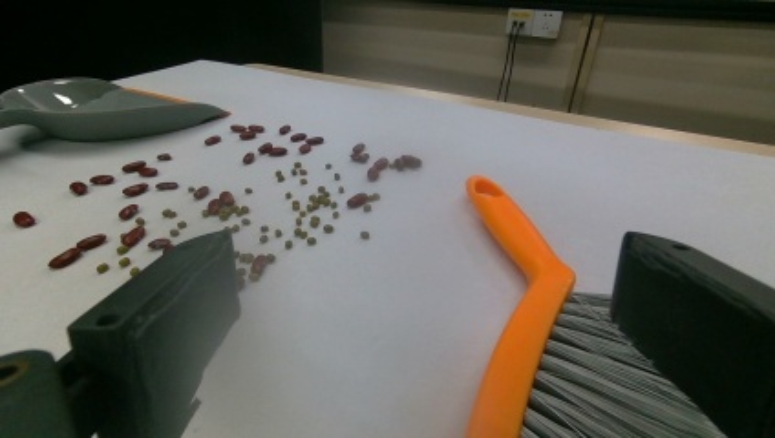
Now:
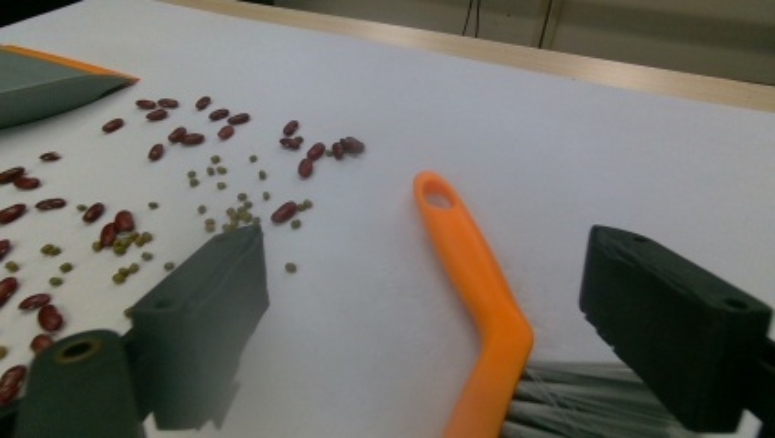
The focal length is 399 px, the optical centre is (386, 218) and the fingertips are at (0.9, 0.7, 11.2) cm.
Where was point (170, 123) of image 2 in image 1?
[259, 141]
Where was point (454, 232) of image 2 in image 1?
[503, 212]
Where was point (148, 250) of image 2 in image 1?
[247, 218]
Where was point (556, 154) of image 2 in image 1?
[588, 175]
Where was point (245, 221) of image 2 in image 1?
[324, 205]
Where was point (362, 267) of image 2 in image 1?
[425, 238]
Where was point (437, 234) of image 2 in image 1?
[489, 213]
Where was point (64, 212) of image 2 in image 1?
[178, 191]
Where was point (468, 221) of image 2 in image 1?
[515, 207]
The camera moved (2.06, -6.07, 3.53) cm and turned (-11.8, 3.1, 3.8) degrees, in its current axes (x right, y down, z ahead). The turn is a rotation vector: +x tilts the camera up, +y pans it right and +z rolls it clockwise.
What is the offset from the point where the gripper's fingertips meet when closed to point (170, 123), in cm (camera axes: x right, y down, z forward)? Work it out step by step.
Same point in image 1: (259, 141)
Lens distortion: small
Without the rotation = (259, 141) rotated by (11.8, -3.1, -3.8) degrees = (218, 59)
Shift in y = 59 − 123 = -64 px
Pixels from centre = 59 − 218 = -159 px
Depth = (focal length × move down − pixels from centre × move ahead) ÷ shift = (399 × (-6.07) − (-159) × 3.53) ÷ (-64) = (-2421.93 − (-561.27)) ÷ (-64) = -1860.66 ÷ (-64) = 29.1 cm
Right of the camera ≈ -15.9 cm
Down from the camera ≈ -7.0 cm
From the fingertips = (right, down, depth) − fingertips = (-15.9, -7.0, 29.1) − (0.9, 0.7, 11.2) = (-16.8, -7.7, 17.9) cm
Is that point where the fingertips would close? no
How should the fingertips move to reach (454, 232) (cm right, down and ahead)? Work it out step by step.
Same point in image 1: (503, 212)
Lens distortion: small
Without the rotation = (503, 212) rotated by (11.8, -3.1, -3.8) degrees = (479, 122)
Shift in y = 122 − 232 = -110 px
Pixels from centre = 122 − 218 = -96 px
Depth = (focal length × move down − pixels from centre × move ahead) ÷ shift = (399 × (-6.07) − (-96) × 3.53) ÷ (-110) = (-2421.93 − (-338.88)) ÷ (-110) = -2083.05 ÷ (-110) = 18.9 cm
Right of the camera = (x − centre x) × depth ÷ focal length = (454 − 386) × 18.9 ÷ 399 = 3.2 cm
Down from the camera = (y − centre y) × depth ÷ focal length = (232 − 218) × 18.9 ÷ 399 = 0.7 cm
From the fingertips = (right, down, depth) − fingertips = (3.2, 0.7, 18.9) − (0.9, 0.7, 11.2) = (2.3, 0.0, 7.7) cm
Is that point where the fingertips would close? no
